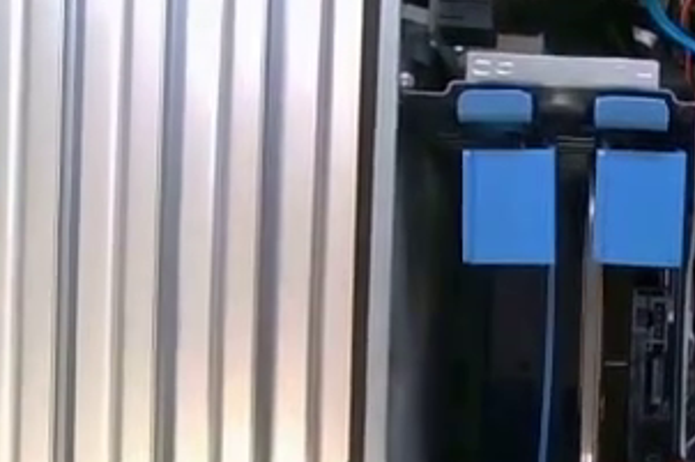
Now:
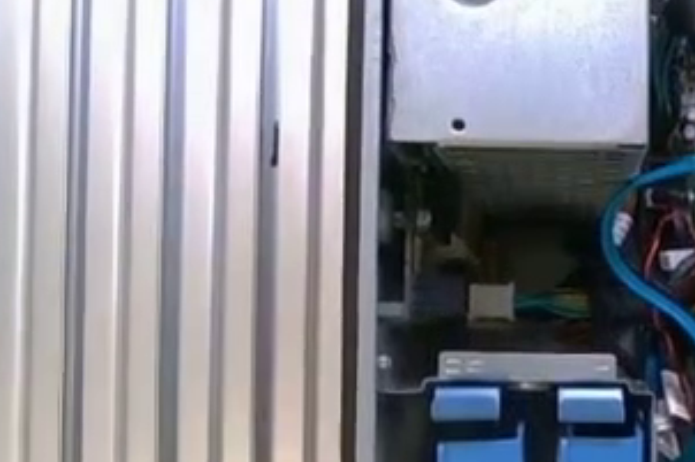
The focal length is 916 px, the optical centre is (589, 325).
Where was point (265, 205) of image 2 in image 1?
[276, 3]
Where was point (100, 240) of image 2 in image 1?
[100, 34]
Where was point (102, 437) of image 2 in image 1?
[100, 242]
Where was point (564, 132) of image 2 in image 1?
out of view
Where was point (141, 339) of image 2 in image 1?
[143, 140]
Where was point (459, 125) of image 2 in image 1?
out of view
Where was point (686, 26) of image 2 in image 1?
out of view
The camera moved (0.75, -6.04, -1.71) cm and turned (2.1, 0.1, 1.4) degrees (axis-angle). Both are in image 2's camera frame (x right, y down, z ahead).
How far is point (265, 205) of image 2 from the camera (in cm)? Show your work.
Same point in image 1: (276, 3)
Lens distortion: small
With the camera's turn undone = (276, 3) rotated by (-2.1, -0.1, -1.4) degrees = (271, 48)
Shift in y = 48 - 205 = -157 px
Pixels from centre = 48 - 325 = -277 px
Depth = (focal length · move down - pixels from centre · move ahead) / shift = (916 · (-6.04) - (-277) · (-1.71)) / (-157) = (-5532.64 - 473.67) / (-157) = -6006.31 / (-157) = 38.3 cm
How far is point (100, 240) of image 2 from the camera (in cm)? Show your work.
Same point in image 1: (100, 34)
Lens distortion: small
With the camera's turn undone = (100, 34) rotated by (-2.1, -0.1, -1.4) degrees = (97, 82)
Shift in y = 82 - 240 = -158 px
Pixels from centre = 82 - 325 = -243 px
Depth = (focal length · move down - pixels from centre · move ahead) / shift = (916 · (-6.04) - (-243) · (-1.71)) / (-158) = (-5532.64 - 415.53) / (-158) = -5948.17 / (-158) = 37.6 cm
